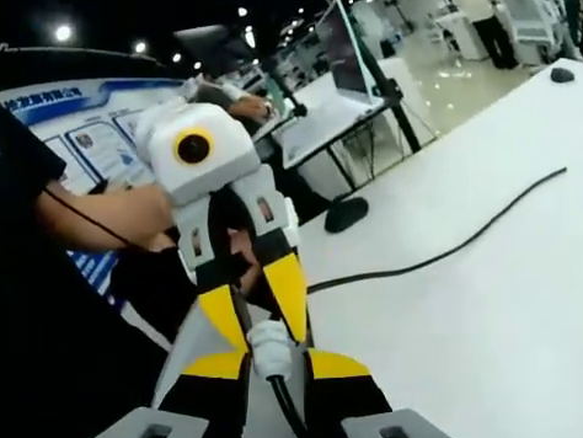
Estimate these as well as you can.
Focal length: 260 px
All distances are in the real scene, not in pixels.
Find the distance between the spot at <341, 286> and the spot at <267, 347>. 31.1 cm
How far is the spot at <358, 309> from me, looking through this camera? 34.6 cm
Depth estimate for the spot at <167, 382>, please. 22.2 cm
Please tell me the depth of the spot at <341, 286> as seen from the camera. 40.0 cm
